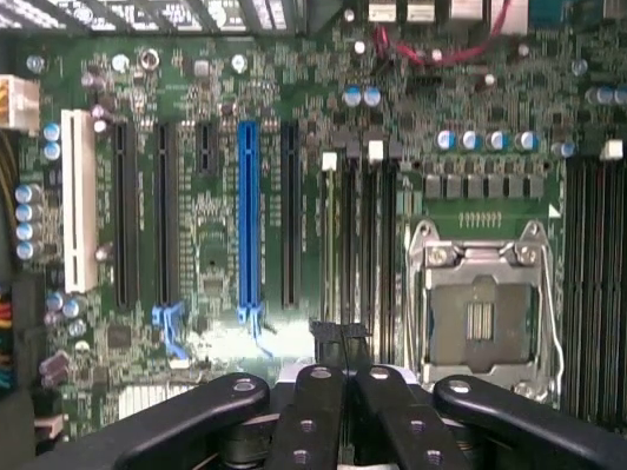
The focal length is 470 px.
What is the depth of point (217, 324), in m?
0.234
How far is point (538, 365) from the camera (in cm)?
23.5
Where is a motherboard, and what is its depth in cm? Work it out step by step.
Location: (239, 192)
Edges: (25, 232), (597, 201)
Size in the image = sqrt((597 - 25)^2 + (232 - 201)^2) = 573 px
Physical size: about 28.1 cm
Distance from the camera = focal length * physical size / size in the image = 470 * 28.1 / 573 = 23.0 cm
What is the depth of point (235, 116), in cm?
23.0
